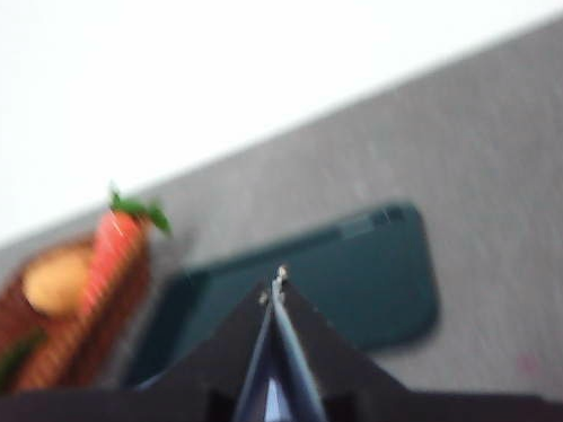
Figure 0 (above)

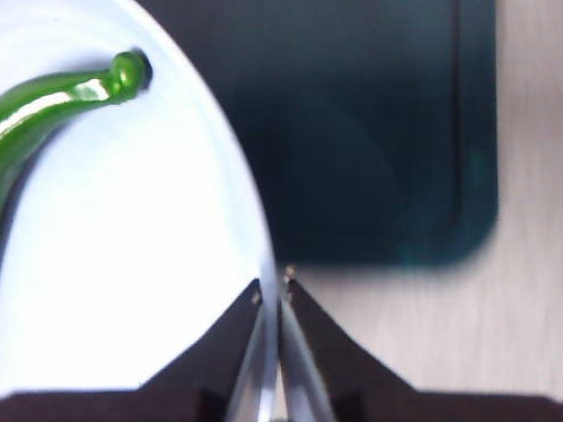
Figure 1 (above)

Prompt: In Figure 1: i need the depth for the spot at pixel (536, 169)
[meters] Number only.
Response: 0.178

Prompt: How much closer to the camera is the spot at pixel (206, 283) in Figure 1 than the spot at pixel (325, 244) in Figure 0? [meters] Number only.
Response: 0.320

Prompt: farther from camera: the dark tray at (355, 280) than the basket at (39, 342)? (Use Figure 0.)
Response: no

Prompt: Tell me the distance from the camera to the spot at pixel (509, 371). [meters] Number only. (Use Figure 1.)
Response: 0.182

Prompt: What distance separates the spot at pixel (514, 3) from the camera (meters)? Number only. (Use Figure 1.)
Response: 0.179

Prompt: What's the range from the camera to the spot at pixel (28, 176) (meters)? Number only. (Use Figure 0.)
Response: 0.863

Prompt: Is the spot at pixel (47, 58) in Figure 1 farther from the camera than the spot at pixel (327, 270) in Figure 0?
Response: no

